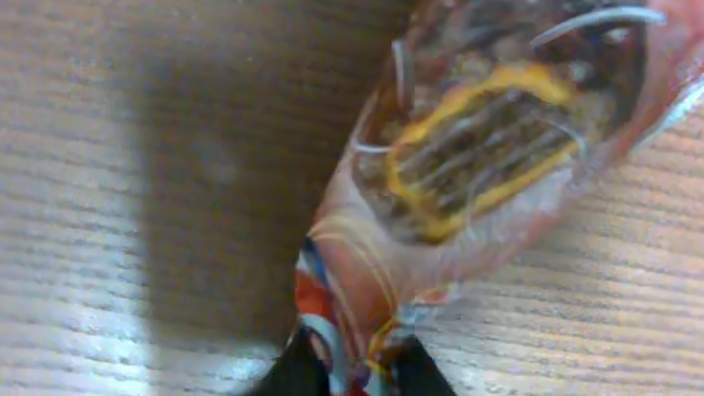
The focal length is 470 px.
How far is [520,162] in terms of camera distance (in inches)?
2.80

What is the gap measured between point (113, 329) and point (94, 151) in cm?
3.7

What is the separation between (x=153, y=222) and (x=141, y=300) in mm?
17

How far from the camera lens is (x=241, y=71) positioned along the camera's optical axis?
8.6 centimetres

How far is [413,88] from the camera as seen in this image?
0.071m

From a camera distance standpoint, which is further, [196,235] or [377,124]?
[196,235]

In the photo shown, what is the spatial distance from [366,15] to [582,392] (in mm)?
96

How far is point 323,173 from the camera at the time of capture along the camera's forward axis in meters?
0.092

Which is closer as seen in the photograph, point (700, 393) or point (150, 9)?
point (150, 9)

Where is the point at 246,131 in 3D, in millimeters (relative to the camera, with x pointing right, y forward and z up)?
(-20, 89, 13)

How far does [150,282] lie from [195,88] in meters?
0.040

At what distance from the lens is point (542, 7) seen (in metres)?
0.073

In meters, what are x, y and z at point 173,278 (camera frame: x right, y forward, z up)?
(-0.036, 0.095, -0.016)

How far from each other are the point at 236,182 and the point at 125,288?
0.032 m

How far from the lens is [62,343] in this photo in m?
0.096

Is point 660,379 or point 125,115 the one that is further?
point 660,379

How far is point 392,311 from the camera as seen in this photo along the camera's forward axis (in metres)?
0.071

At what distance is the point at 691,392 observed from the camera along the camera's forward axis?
112mm

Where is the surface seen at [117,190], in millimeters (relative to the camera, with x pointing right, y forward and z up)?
(-45, 89, 1)

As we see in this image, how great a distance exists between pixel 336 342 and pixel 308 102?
4.4 centimetres

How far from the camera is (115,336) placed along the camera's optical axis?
0.096 meters
